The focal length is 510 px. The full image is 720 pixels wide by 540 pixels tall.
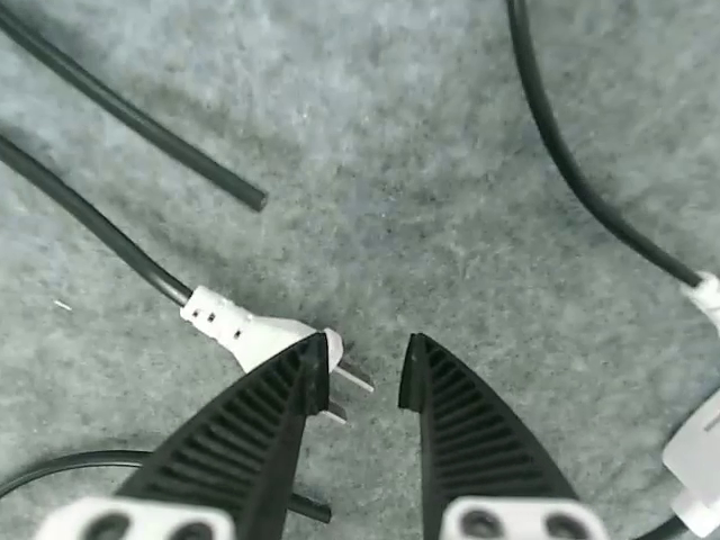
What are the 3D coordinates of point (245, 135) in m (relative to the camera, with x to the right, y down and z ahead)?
(-0.031, -0.034, 0.127)

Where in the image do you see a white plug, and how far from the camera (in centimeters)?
(253, 331), 12.5 centimeters

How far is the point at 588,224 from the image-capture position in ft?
0.446

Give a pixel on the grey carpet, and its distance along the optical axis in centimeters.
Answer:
(370, 145), 12.8 centimeters

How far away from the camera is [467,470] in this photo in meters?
0.087

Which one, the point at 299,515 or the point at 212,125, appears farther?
the point at 299,515

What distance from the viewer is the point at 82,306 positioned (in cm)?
13.6

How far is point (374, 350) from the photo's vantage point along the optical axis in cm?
14.3

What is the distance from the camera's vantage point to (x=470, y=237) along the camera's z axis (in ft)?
0.445

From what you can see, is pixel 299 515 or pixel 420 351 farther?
pixel 299 515

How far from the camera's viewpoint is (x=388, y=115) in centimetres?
12.7

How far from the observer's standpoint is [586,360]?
14.6 centimetres

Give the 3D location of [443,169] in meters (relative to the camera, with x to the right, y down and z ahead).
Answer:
(0.019, -0.026, 0.131)

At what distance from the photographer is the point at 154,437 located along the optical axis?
14.7 cm

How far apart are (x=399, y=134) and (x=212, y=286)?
0.063 m

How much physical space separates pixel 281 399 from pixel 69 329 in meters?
0.072

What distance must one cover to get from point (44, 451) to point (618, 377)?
16.8 centimetres
